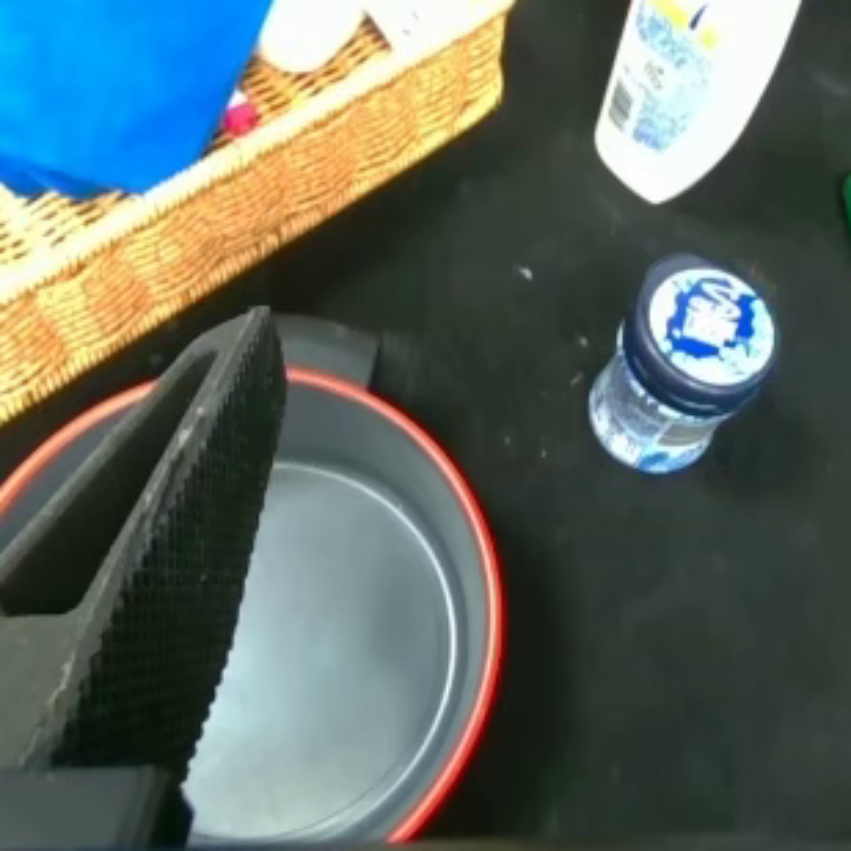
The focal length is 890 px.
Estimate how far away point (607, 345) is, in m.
0.355
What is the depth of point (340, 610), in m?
0.299
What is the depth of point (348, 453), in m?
0.306
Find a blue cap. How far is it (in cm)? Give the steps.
Location: (700, 329)
Opposite edges: (634, 306), (767, 372)
Span in the image = √((767 − 634)² + (372 − 306)²) = 148 px
True span ≈ 4.5 cm
Depth = focal length × true span / span in the image = 890 × 4.5 / 148 = 27.1 cm
